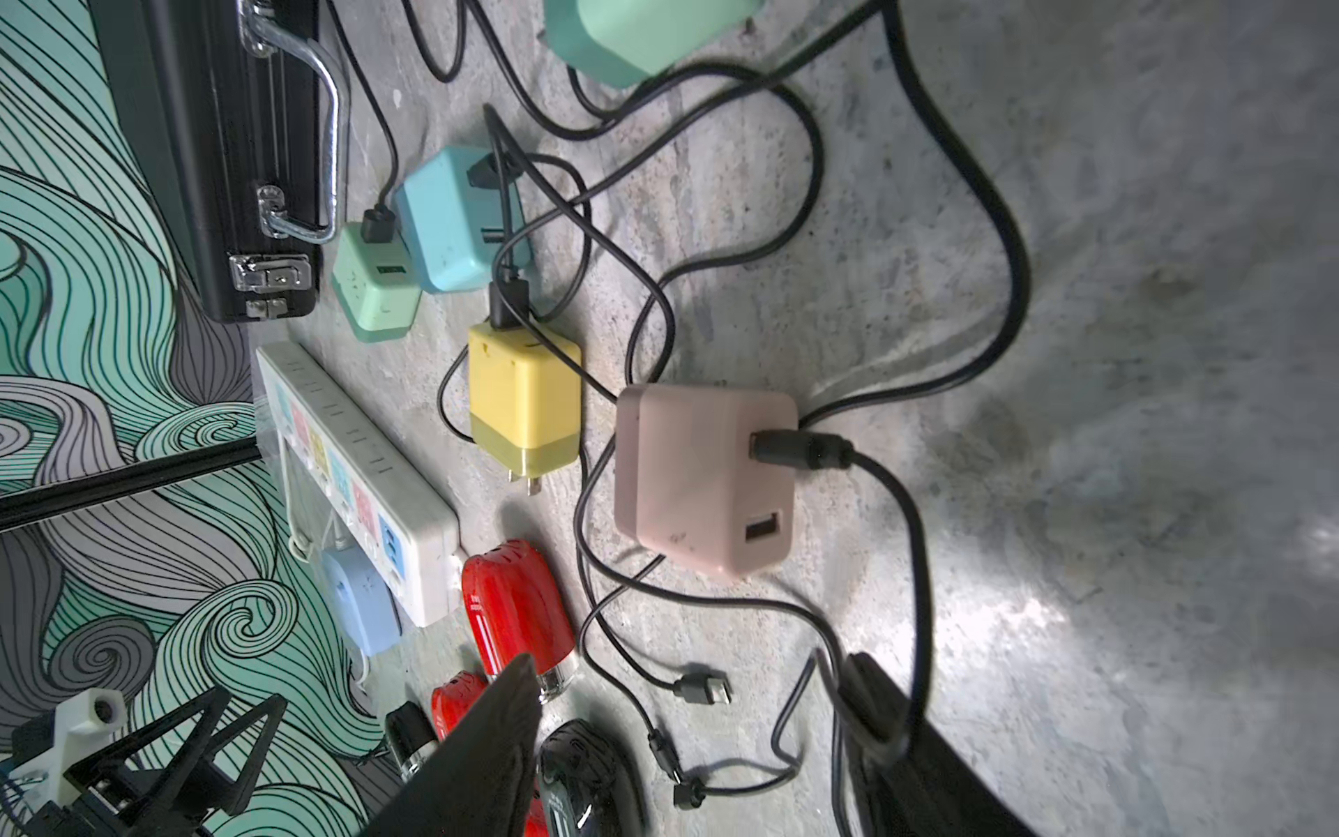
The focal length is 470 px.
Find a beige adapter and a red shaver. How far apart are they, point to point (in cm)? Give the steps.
Beige adapter: at (704, 503), depth ≈ 10.9 cm
Red shaver: at (513, 600), depth ≈ 21.3 cm
Offset across the image ≈ 10.1 cm
Depth offset = 21.3 - 10.9 = 10.4 cm
Total distance = √(offset across the image² + depth offset²) = √(10.1² + 10.4²) = 14.5 cm
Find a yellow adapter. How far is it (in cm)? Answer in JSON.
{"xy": [523, 385], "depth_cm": 16.1}
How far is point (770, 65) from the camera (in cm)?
11.0
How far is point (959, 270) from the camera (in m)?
0.097
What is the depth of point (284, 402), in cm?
39.7
